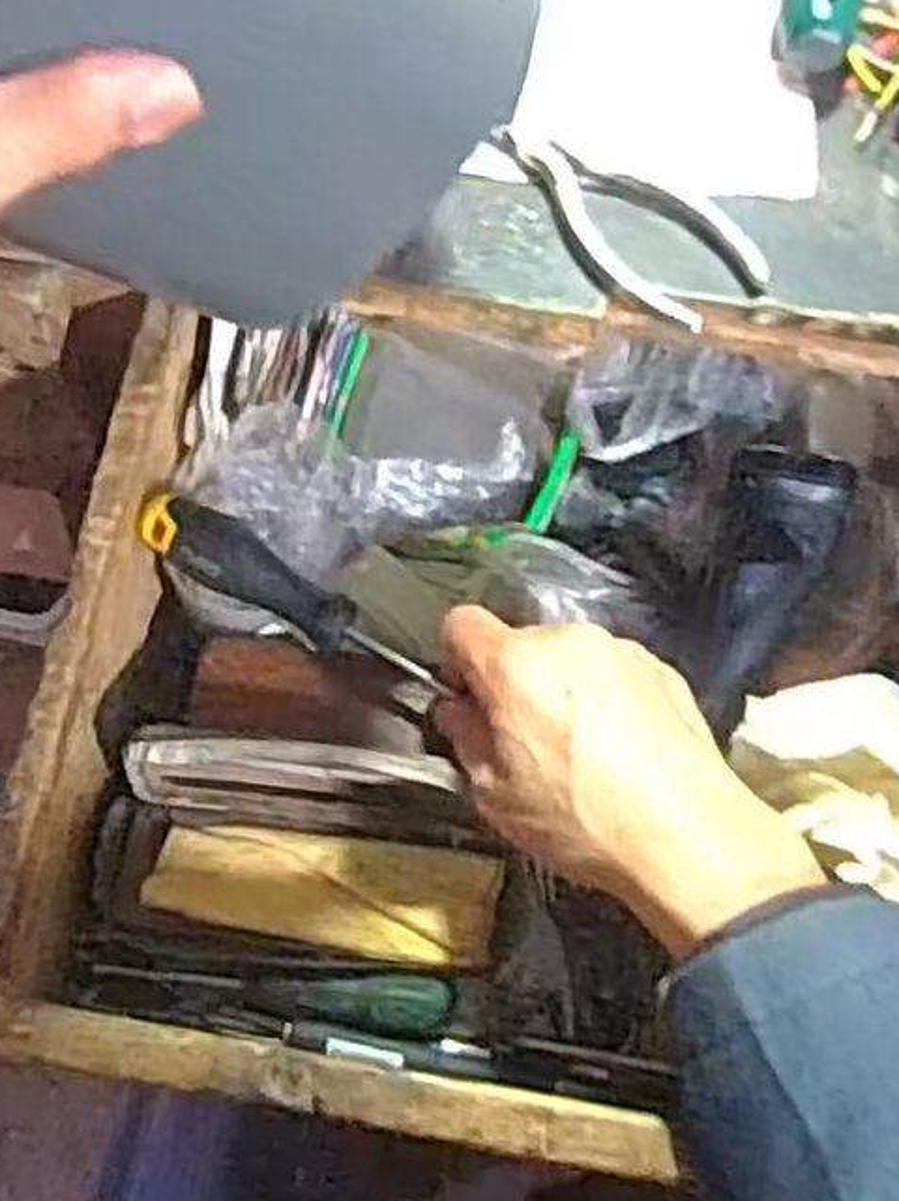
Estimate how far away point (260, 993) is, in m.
0.52
